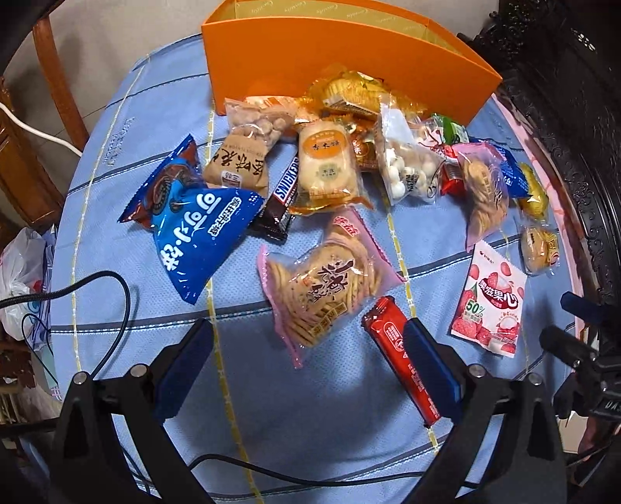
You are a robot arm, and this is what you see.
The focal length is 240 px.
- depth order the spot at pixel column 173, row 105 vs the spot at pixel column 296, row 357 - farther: the spot at pixel column 173, row 105
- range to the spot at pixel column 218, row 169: 18cm
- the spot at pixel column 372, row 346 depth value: 17cm
